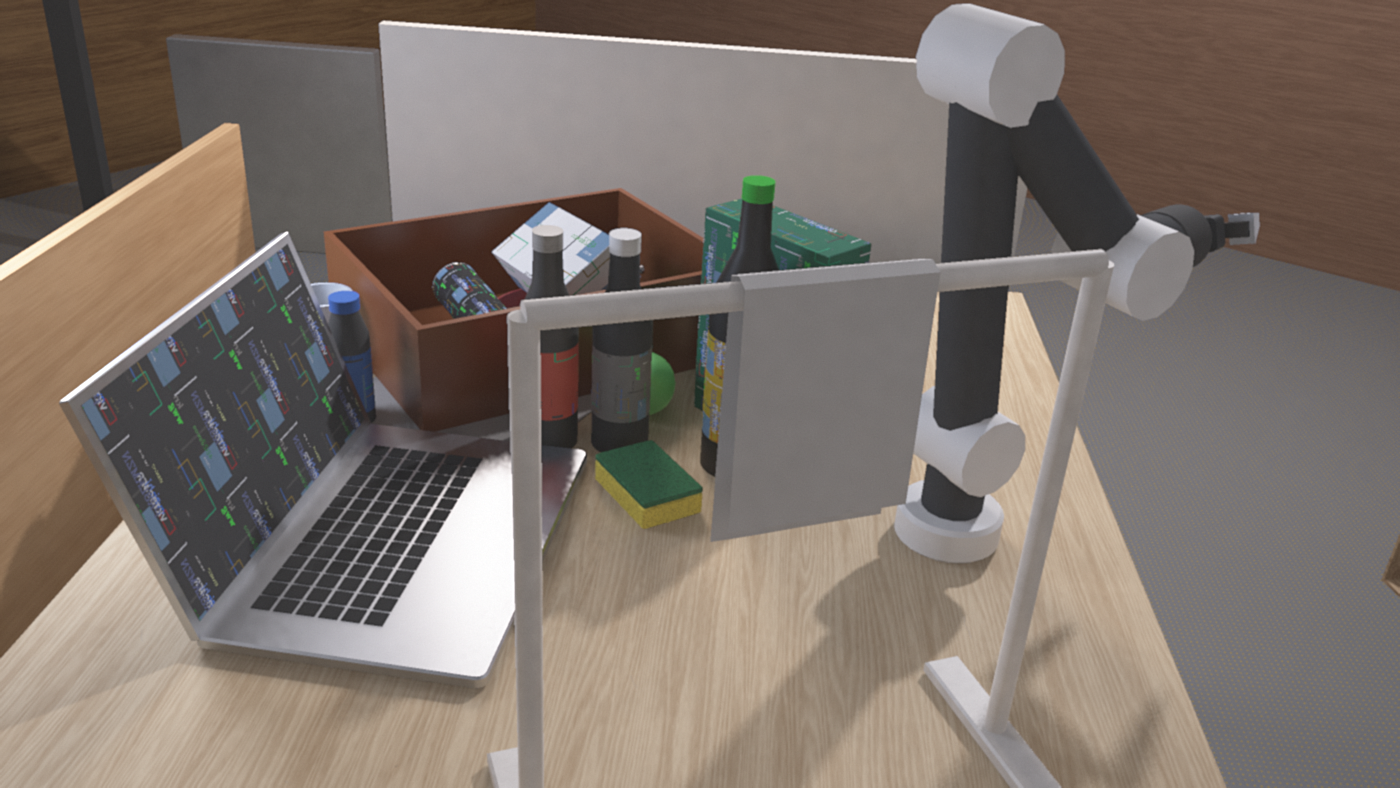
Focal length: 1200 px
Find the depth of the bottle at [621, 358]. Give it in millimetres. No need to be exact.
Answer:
1178
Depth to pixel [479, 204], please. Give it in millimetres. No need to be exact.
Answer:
1824
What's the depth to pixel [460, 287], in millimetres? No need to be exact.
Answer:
1347
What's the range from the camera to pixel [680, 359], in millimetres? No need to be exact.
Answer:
1394
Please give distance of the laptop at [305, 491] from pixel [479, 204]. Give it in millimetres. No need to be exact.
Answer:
813
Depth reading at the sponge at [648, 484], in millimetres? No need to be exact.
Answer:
1134
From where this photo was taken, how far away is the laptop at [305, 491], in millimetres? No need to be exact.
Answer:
1104
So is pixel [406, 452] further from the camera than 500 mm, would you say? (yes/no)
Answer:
Yes.
